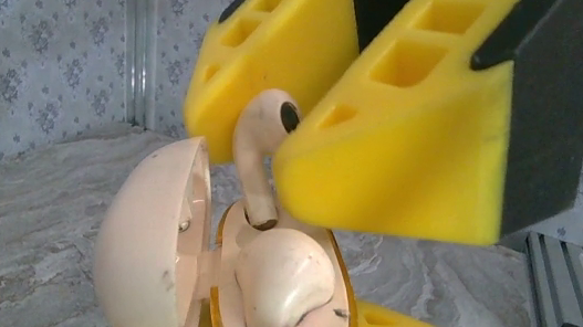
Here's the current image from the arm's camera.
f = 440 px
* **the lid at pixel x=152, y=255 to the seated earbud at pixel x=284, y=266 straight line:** 2 centimeters
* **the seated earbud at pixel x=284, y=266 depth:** 6 centimeters
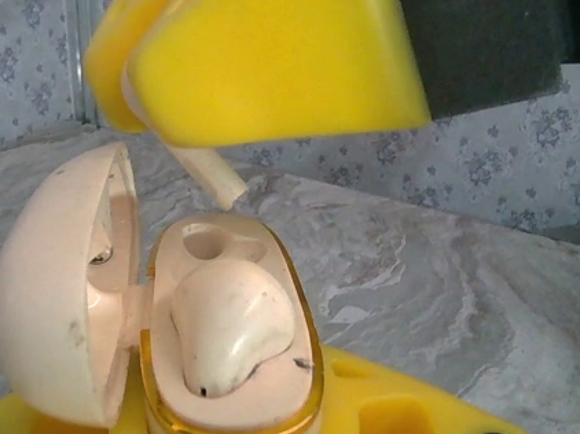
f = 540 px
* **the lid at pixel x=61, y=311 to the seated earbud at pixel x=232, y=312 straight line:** 2 centimeters
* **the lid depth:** 5 centimeters
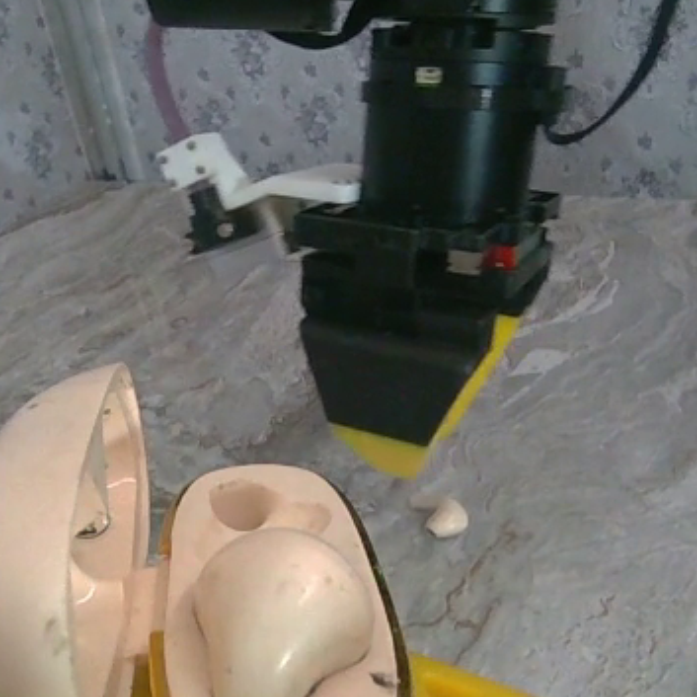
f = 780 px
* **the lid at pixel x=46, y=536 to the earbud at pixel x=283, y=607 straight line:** 2 centimeters
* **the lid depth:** 6 centimeters
